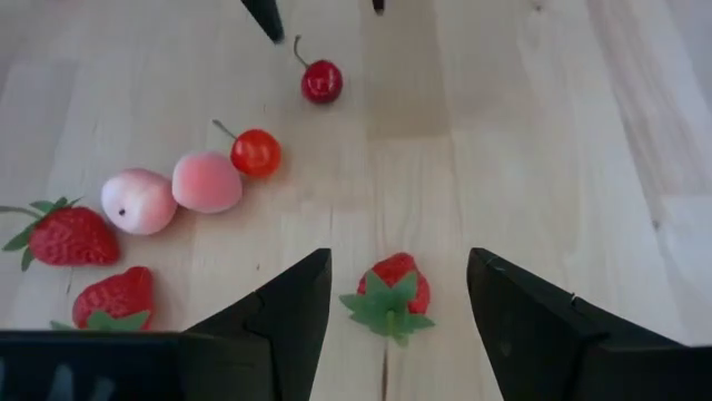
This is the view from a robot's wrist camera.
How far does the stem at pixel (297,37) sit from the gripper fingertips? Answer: 0.180 m
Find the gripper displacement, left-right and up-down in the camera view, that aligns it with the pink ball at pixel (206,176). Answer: 0.084 m to the left and 0.009 m up
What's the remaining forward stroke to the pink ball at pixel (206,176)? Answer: 0.070 m
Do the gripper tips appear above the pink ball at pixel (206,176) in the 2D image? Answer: no
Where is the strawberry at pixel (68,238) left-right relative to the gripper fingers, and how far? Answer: 0.151 m to the left
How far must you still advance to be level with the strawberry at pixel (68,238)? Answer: 0.059 m
